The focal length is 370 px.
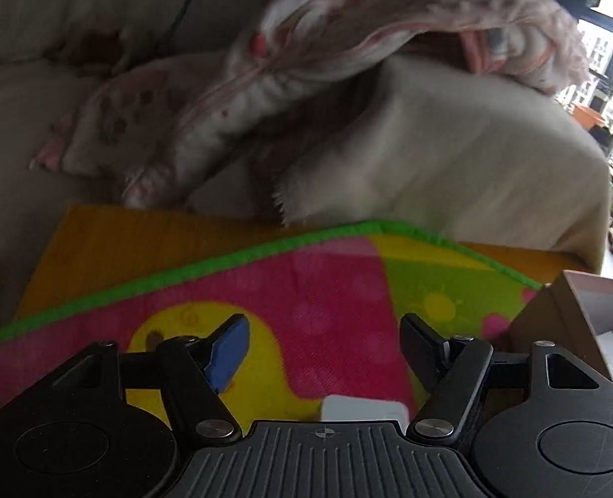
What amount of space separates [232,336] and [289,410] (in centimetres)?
8.1

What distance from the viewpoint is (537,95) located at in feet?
0.952

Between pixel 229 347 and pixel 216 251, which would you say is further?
pixel 216 251

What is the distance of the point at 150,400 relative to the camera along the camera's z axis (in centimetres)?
15.5

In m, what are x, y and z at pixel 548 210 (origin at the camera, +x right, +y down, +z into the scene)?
(0.230, -0.035, 0.301)

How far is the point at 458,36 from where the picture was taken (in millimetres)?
243

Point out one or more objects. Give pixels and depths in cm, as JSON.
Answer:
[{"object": "white block", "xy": [362, 410], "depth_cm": 16.3}, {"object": "colourful cartoon play mat", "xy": [313, 300], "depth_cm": 23.1}]

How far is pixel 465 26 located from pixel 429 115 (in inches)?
3.17

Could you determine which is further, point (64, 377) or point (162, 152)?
point (162, 152)

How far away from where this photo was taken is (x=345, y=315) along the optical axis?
0.750 feet

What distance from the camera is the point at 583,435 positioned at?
1.95 inches

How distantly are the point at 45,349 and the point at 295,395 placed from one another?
0.458ft

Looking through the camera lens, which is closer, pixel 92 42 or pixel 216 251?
pixel 216 251

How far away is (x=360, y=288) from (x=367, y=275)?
0.044 feet

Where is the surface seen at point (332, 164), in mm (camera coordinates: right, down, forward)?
(17, -56, 243)

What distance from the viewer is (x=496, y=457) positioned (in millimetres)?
51

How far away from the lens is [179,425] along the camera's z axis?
6.5 centimetres

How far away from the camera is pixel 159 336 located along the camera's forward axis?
0.188 metres
